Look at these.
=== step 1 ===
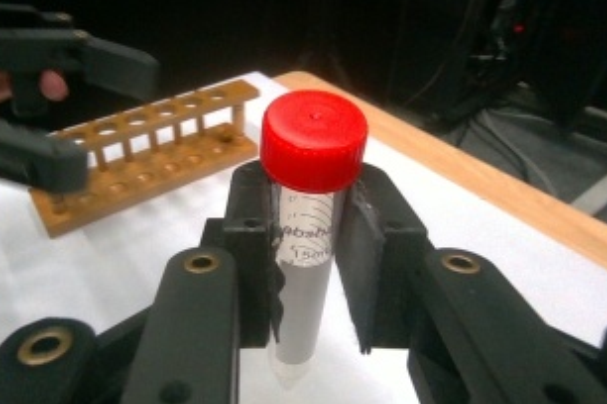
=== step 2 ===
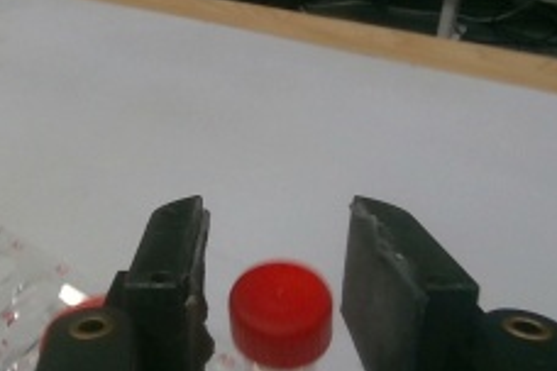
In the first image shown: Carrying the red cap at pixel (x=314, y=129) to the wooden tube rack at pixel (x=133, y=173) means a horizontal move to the left in the frame.
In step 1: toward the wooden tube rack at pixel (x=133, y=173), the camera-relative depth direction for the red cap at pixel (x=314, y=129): farther
